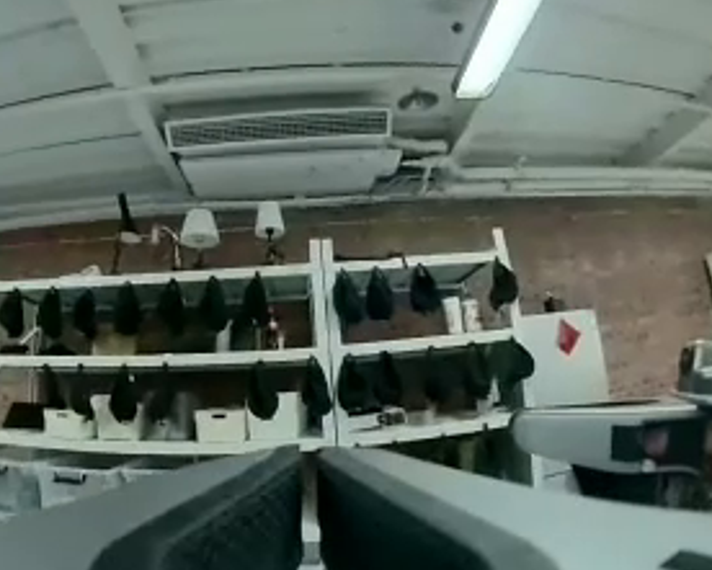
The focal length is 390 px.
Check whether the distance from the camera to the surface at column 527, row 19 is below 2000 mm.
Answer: yes
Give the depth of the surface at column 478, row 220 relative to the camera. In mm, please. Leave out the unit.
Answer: 2909
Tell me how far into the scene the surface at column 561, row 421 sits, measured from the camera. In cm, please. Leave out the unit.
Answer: 21.7
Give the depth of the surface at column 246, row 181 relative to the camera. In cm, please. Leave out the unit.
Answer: 244.4
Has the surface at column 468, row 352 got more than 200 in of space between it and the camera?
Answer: no
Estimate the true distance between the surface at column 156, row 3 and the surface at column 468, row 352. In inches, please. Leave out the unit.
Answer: 89.3
